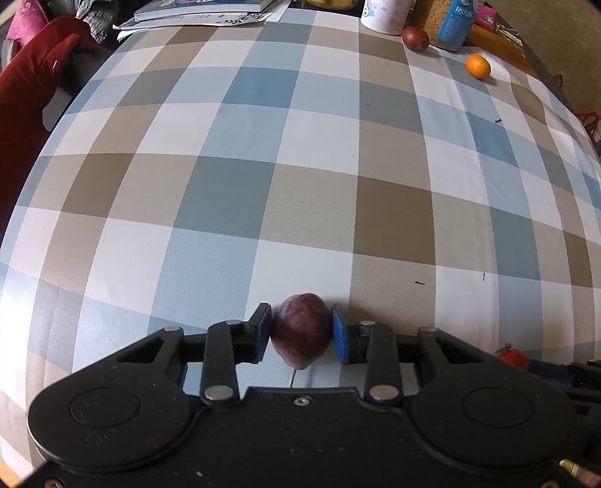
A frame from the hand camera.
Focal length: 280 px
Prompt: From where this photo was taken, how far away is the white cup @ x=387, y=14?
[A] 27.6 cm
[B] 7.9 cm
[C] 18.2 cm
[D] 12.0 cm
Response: A

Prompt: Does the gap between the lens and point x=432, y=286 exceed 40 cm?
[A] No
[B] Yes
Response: A

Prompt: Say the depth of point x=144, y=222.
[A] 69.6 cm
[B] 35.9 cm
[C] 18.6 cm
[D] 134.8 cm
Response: C

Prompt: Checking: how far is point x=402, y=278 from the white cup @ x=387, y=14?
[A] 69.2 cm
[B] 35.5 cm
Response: B

